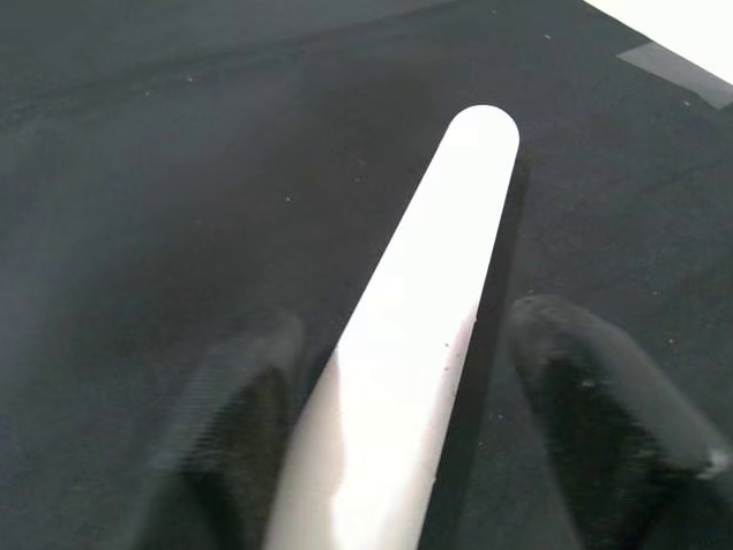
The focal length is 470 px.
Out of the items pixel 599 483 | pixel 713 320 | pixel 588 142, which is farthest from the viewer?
pixel 588 142

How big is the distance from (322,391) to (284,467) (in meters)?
0.015

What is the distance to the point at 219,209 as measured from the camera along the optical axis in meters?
0.139

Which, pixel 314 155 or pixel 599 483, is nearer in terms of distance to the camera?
pixel 599 483

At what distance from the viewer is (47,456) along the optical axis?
9.2 centimetres

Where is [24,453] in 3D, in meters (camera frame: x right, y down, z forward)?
(-0.067, 0.035, 0.092)

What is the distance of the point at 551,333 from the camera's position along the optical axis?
8.0 cm

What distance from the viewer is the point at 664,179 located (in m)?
0.176

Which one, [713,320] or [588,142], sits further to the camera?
[588,142]

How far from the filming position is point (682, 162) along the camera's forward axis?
183 mm

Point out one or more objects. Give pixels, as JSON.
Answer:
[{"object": "black cloth", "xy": [148, 149]}]

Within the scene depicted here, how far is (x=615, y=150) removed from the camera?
0.183 meters

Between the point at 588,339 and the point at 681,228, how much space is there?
121 mm

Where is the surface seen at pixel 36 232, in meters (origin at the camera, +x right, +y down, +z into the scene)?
(-0.081, -0.010, 0.115)

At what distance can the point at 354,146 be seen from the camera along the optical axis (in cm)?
16.7

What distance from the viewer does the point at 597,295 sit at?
152 mm

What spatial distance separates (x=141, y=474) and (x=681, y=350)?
0.142m

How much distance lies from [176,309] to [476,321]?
0.263ft
